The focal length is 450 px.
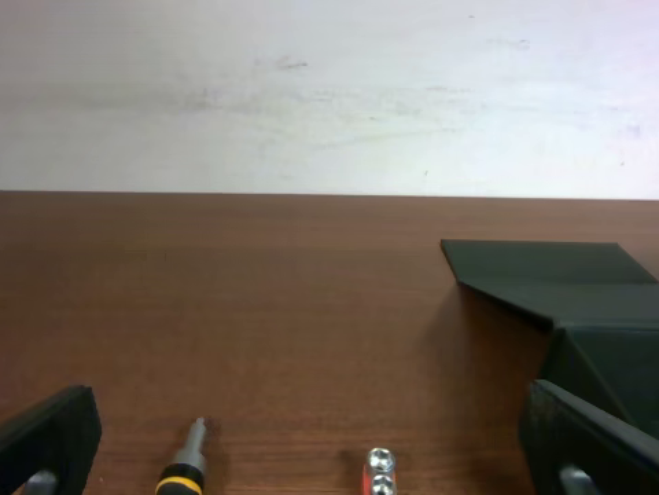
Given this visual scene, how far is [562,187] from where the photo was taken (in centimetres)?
64.4

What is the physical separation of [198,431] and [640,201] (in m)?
0.674

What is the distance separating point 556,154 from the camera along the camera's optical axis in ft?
2.034

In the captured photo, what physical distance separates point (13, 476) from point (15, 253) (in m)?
0.508

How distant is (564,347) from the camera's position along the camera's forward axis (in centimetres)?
26.5

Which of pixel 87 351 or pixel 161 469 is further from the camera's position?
pixel 87 351

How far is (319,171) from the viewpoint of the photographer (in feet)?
2.052

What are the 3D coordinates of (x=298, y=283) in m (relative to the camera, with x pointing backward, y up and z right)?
(-0.448, -0.037, -0.032)

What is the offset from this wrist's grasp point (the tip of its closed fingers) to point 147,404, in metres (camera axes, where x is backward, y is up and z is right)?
(-0.213, -0.077, -0.124)

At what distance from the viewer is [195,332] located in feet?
1.238

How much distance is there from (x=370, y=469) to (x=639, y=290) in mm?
312

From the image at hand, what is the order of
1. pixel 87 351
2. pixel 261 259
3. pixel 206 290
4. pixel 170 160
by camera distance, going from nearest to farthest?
pixel 87 351 < pixel 206 290 < pixel 261 259 < pixel 170 160

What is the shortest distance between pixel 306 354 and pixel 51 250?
1.078 feet

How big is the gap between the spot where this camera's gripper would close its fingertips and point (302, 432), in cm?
22.0

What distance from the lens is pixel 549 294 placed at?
0.383 meters

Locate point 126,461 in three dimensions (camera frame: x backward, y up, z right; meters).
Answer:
(-0.269, -0.132, -0.126)

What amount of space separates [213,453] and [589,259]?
0.439 m

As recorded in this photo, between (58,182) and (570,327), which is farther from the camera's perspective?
(58,182)

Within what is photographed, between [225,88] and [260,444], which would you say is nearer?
[260,444]

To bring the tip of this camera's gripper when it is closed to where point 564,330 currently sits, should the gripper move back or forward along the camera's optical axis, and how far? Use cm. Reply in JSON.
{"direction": "forward", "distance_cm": 17.2}

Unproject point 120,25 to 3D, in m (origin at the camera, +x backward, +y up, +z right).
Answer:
(-0.527, 0.269, -0.254)

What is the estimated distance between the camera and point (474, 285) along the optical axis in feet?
1.468

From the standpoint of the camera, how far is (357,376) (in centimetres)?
34.3

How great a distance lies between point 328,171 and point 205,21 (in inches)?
9.54

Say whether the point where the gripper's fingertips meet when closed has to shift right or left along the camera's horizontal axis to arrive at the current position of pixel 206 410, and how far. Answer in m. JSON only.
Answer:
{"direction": "left", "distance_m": 0.081}

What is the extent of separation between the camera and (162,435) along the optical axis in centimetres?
28.7

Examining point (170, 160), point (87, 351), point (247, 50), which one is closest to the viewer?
point (87, 351)
